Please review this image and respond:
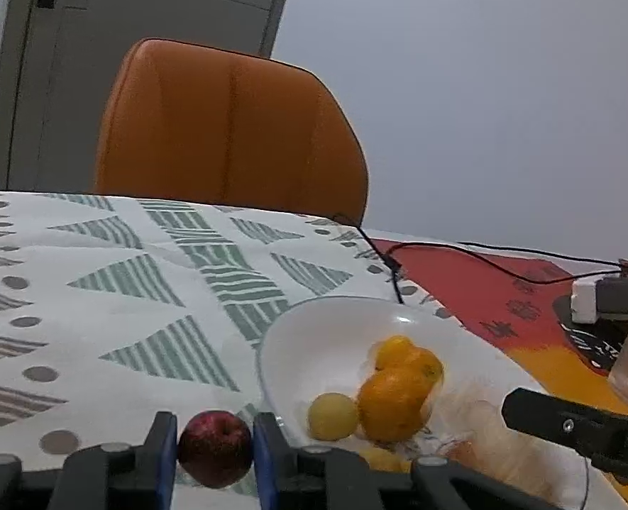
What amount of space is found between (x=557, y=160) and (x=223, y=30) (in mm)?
1205

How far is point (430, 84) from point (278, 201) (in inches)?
22.14

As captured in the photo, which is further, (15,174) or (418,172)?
(15,174)

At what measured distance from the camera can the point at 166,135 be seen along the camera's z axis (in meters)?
0.722

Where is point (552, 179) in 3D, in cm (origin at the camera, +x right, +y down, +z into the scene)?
(46.4, -15.1, 94.0)

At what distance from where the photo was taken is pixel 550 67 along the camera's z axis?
0.927 metres

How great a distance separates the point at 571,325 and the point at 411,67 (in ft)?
2.748

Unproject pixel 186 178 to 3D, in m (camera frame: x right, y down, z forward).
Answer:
(-0.187, -0.116, 0.768)

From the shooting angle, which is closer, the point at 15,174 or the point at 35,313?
the point at 35,313

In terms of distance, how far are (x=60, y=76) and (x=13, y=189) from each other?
40.4 cm

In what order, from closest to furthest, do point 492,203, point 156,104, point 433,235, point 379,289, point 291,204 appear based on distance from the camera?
point 379,289
point 156,104
point 291,204
point 492,203
point 433,235

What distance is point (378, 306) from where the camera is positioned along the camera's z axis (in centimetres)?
37.0

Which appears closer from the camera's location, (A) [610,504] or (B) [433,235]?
(A) [610,504]

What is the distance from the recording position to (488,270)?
697 millimetres

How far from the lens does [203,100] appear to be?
0.779m

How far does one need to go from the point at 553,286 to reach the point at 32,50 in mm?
1513

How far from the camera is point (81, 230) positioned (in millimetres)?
400

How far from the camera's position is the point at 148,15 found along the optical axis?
1.513m

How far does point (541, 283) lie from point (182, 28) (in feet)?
4.535

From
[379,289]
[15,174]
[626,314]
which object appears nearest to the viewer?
[379,289]

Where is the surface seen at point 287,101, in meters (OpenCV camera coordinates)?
(-0.039, -0.261, 0.874)

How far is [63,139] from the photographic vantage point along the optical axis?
1.539m

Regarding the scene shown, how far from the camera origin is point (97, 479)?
0.260ft
